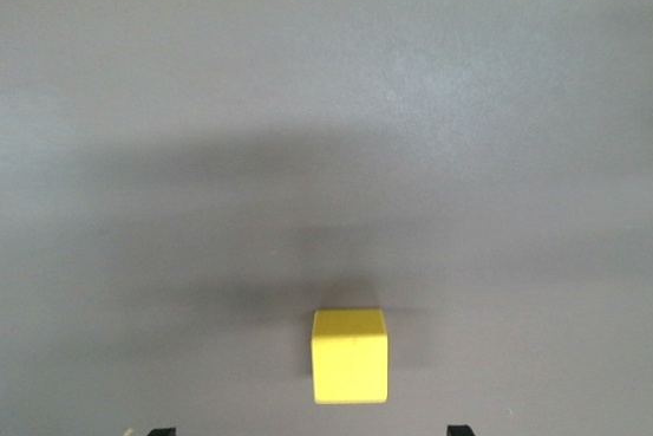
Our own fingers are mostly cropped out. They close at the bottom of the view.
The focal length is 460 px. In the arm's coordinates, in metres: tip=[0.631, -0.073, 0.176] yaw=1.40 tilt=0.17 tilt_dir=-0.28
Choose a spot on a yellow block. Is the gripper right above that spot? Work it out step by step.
Yellow block: at (348, 337)
Spot straight below the gripper: (330, 280)
Offset right in the image ≈ 0.014 m
Offset up in the image ≈ -0.026 m
Image right, in the arm's axes = (cos(yaw), sin(yaw)) = (cos(1.40), sin(1.40)) = (0.170, 0.985)
Image up, in the arm's axes = (-sin(yaw), cos(yaw)) = (-0.985, 0.170)
Move = offset right × image right + offset up × image up = 0.014 × (0.170, 0.985) + (-0.026) × (-0.985, 0.170) = (0.028, 0.009) m
New position = tip + move = (0.631, -0.073) + (0.028, 0.009) = (0.659, -0.064) m
Distance to move = √(0.028² + 0.009²) = 0.029 m
Lined up (within 0.02 m)? 0.029 ≥ 0.02, so no
